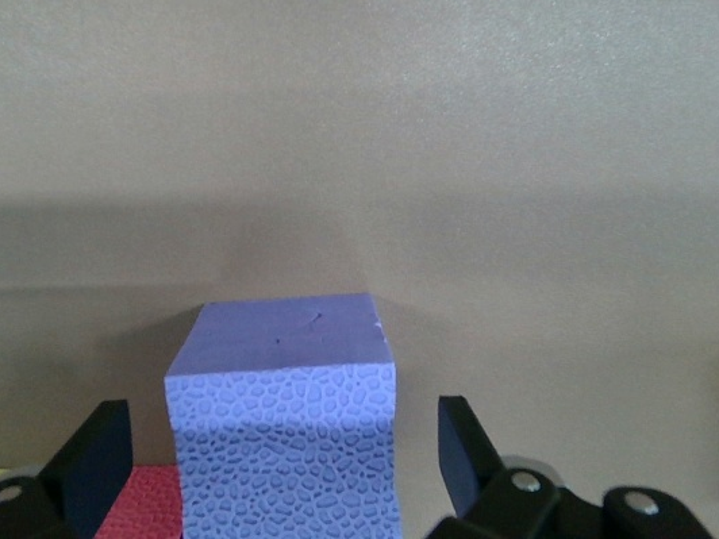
Give the distance from the end effector fingertips to the purple block at column 283, row 430.
Answer: 34 mm.
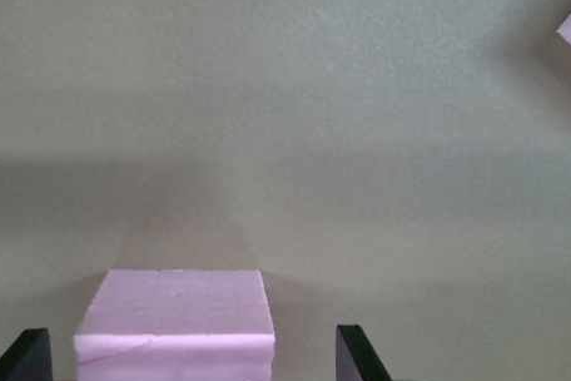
Give the distance from the end effector fingertips to the pale pink block at column 172, row 370.
Answer: 23 mm.
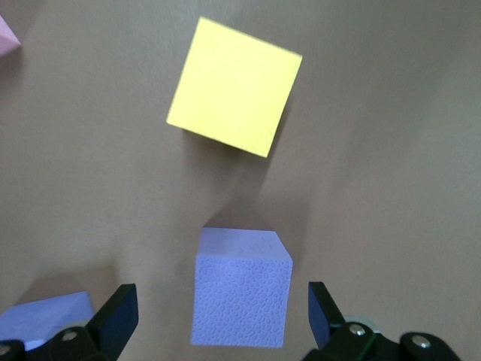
Give the distance from the end effector fingertips to the purple cube at column 240, row 286.
Answer: 13 mm.
